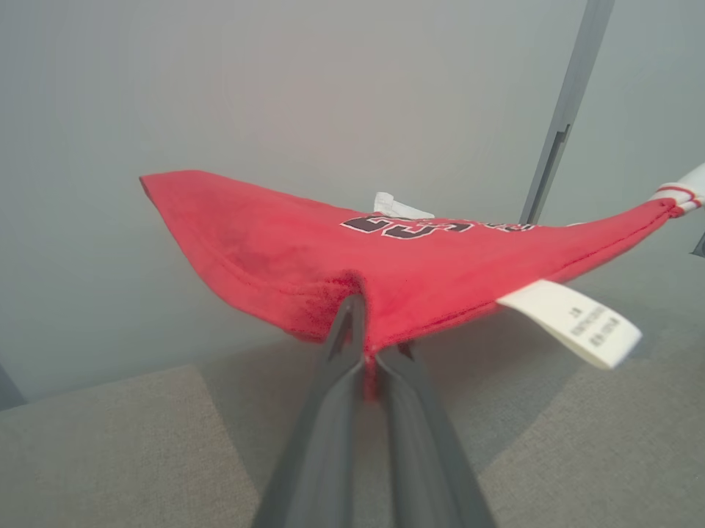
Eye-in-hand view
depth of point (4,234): 41 cm
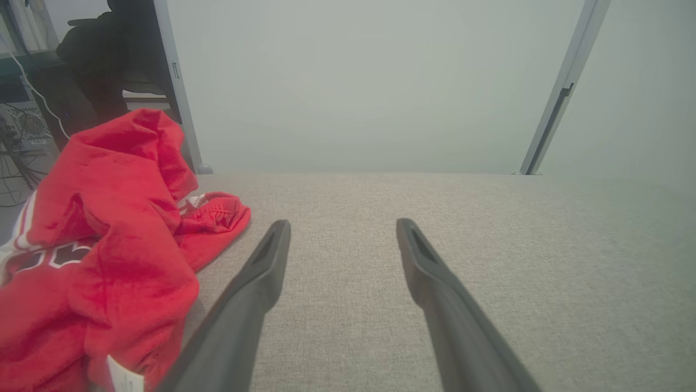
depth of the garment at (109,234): 17 cm
